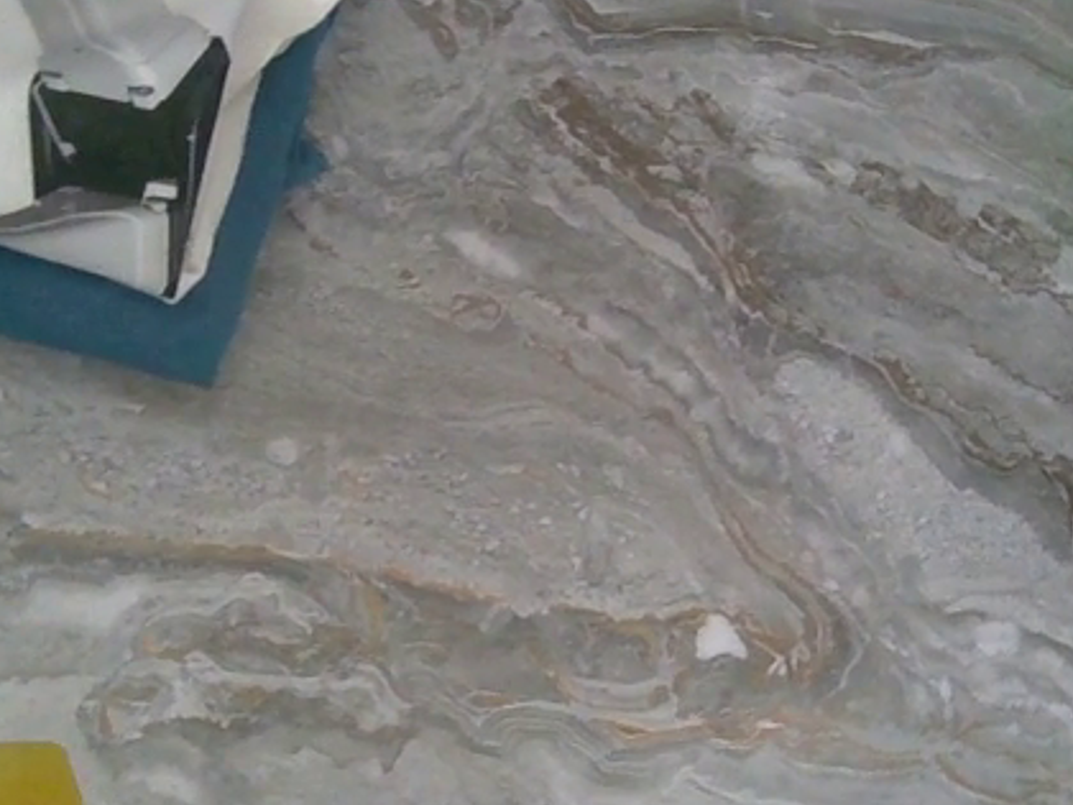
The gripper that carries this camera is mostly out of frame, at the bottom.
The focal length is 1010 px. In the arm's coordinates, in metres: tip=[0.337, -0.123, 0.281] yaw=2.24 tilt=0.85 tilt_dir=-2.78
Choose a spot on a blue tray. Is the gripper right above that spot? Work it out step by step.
Blue tray: at (16, 282)
Going straight down, the gripper lands at: (322, 791)
Error right in the picture: about -0.106 m
Error up in the picture: about 0.143 m
Picture right, in the arm's axes = (cos(yaw), sin(yaw)) = (cos(2.24), sin(2.24)) = (-0.620, 0.784)
Picture up, in the arm's axes = (-sin(yaw), cos(yaw)) = (-0.784, -0.620)
Move = error right * picture right + error up * picture up = -0.106 * (-0.620, 0.784) + 0.143 * (-0.784, -0.620) = (-0.046, -0.172) m
Target = tip + move = (0.337, -0.123) + (-0.046, -0.172) = (0.291, -0.295) m
Distance to move = sqrt((-0.046)^2 + (-0.172)^2) = 0.178 m
Lined up (within 0.02 m)? 0.178 >= 0.02, so no
